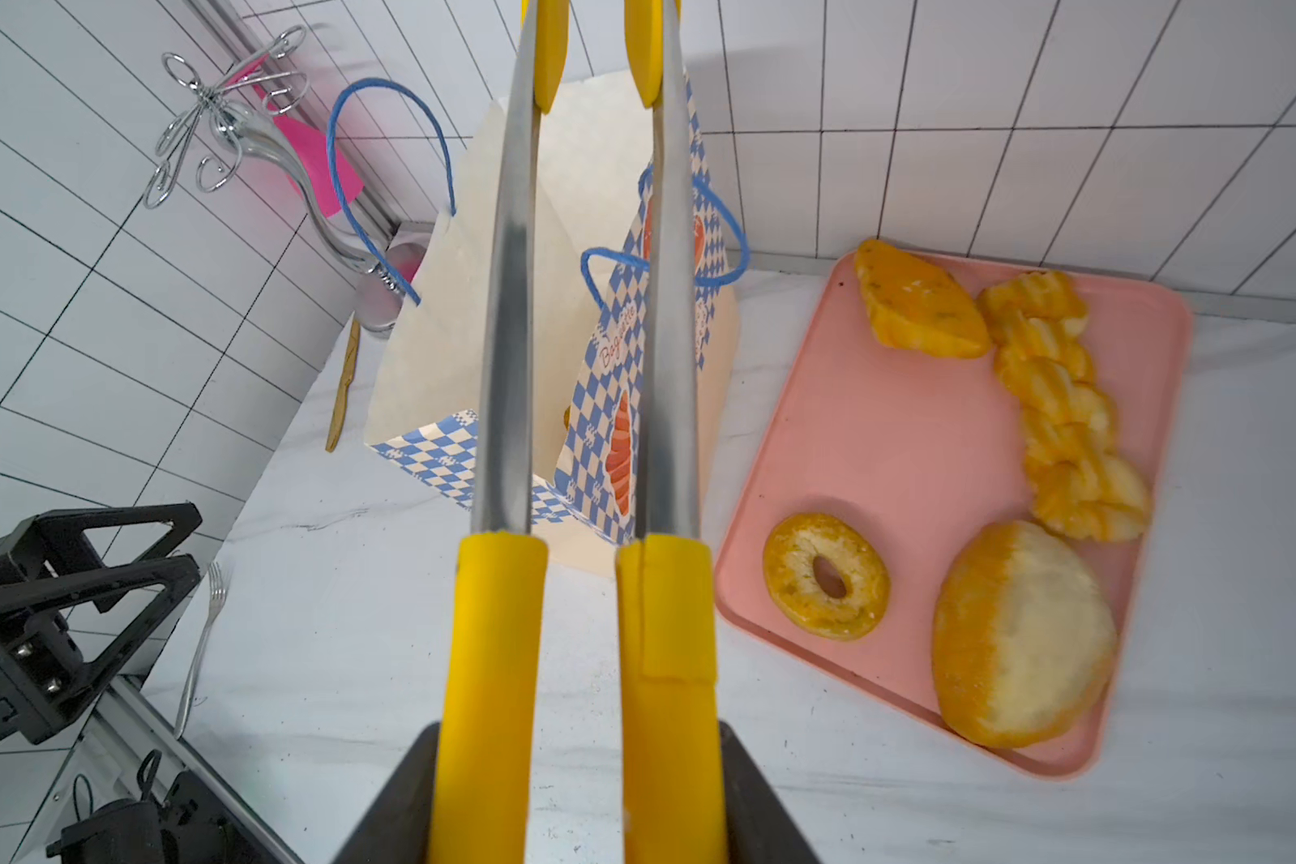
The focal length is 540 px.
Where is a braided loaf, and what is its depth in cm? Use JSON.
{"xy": [1092, 493], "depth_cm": 39.7}
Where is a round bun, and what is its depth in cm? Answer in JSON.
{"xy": [833, 597], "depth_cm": 44.6}
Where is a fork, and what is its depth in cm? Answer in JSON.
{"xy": [216, 580], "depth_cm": 72.4}
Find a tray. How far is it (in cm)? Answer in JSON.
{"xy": [892, 446], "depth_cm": 48.0}
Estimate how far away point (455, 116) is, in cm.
66.6
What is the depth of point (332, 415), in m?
0.769
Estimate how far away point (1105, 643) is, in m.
0.339
